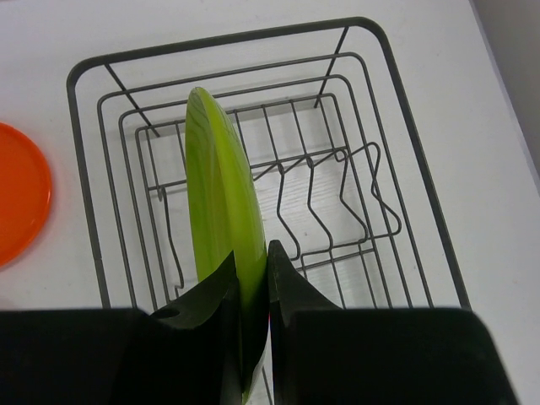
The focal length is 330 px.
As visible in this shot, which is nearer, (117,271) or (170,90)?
(117,271)

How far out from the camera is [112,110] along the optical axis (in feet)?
1.15

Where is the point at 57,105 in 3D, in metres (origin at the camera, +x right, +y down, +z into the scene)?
(-0.224, -0.104, 0.345)

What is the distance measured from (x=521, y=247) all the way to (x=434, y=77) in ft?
0.72

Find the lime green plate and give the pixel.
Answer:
(221, 194)

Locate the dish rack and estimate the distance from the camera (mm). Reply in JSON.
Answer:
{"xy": [405, 161], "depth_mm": 375}

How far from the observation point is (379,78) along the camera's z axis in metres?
0.39

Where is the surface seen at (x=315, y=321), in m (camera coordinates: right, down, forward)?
(0.004, 0.012, 0.033)

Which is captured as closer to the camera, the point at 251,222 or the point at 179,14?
the point at 251,222

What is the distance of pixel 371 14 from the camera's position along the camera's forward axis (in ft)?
1.31

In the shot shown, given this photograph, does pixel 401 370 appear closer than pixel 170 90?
Yes

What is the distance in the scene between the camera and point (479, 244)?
1.213ft

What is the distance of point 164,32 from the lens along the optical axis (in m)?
0.37

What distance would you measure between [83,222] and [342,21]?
0.992 feet

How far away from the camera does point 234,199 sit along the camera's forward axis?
0.378ft

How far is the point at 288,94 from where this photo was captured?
373 millimetres

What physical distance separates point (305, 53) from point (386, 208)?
199 millimetres

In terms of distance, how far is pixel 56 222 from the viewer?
0.33 metres

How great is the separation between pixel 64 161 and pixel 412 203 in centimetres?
37.1
